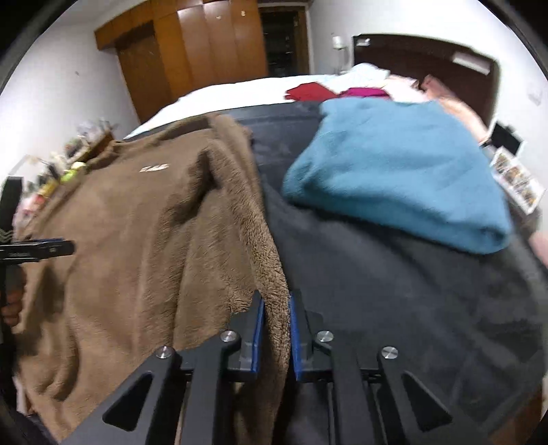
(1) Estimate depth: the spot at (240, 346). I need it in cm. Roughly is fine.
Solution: 7
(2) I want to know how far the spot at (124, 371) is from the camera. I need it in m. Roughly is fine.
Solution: 0.10
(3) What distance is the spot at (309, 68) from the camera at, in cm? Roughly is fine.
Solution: 284
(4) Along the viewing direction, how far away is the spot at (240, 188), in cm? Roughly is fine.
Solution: 15
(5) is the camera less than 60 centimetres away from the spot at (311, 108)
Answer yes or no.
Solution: Yes
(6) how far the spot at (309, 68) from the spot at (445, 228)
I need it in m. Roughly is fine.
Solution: 4.14
